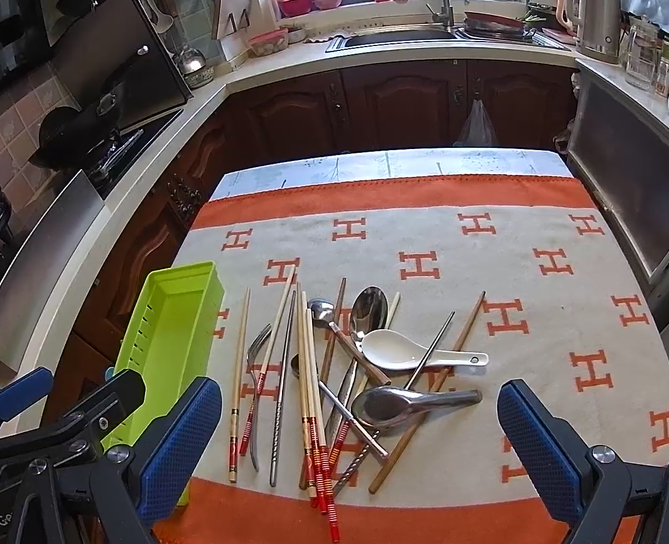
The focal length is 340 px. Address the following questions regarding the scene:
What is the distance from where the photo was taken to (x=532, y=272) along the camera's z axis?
355mm

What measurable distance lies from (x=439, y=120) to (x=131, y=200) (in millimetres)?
877

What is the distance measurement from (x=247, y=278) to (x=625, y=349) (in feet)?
1.583

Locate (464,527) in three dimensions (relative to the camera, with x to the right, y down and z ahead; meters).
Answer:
(0.105, 0.214, 0.204)

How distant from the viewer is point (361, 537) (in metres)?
0.219

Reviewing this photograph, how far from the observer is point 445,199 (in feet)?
1.537

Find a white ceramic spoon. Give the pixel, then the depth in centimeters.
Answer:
(399,350), 32.0 centimeters

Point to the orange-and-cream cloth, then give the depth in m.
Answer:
(509,254), 0.380 m

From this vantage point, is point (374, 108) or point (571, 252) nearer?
point (571, 252)

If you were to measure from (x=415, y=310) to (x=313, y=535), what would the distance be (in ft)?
0.837

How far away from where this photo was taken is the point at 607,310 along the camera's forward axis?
0.295 m

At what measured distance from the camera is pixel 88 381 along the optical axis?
1.364 ft

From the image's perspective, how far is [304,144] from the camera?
1.044 metres

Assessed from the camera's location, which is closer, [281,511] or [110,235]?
[281,511]

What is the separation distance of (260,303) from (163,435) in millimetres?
335

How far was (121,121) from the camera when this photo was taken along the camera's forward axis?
84.5 cm

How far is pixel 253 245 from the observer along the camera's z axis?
0.489 metres

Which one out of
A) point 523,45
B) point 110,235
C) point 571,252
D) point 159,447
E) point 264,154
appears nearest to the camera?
point 159,447

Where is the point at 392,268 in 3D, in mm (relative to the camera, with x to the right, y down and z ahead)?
(71, -4, 404)
